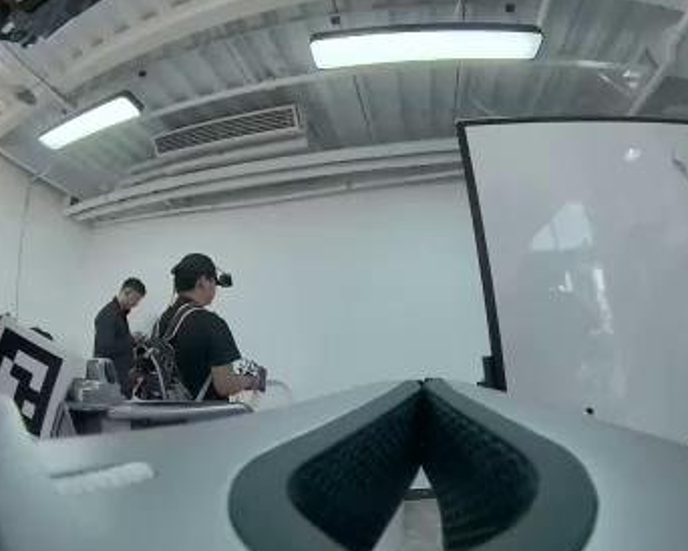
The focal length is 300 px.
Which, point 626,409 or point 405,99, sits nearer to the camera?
point 626,409

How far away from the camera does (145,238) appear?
3.350 metres

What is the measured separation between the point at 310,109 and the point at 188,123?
1.070 metres

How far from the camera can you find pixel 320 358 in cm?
245.0

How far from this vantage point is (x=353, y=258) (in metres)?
2.564

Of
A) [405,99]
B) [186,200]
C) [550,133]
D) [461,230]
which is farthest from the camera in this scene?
[186,200]

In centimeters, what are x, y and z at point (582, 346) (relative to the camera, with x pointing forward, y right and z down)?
(50.5, 48.1, 16.8)

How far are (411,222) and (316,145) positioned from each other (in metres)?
1.083

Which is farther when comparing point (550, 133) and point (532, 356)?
point (550, 133)

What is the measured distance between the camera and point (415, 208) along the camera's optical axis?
98.17 inches

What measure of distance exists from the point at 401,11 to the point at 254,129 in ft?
4.441

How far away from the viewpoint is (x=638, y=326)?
1.544 ft

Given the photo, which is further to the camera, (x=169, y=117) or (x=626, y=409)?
(x=169, y=117)

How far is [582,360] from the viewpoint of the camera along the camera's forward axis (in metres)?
0.500

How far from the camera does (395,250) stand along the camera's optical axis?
2472 mm

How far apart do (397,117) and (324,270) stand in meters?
1.413

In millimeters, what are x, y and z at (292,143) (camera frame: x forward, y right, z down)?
(2277, -432, -1007)

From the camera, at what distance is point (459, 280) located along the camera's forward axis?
226.7 cm

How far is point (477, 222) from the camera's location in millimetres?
613

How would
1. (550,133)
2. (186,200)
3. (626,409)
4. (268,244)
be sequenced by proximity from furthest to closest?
(186,200)
(268,244)
(550,133)
(626,409)

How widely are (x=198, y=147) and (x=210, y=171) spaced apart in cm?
25.4

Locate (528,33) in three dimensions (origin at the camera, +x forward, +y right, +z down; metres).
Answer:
(0.999, 0.831, -1.175)

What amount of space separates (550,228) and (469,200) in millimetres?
199
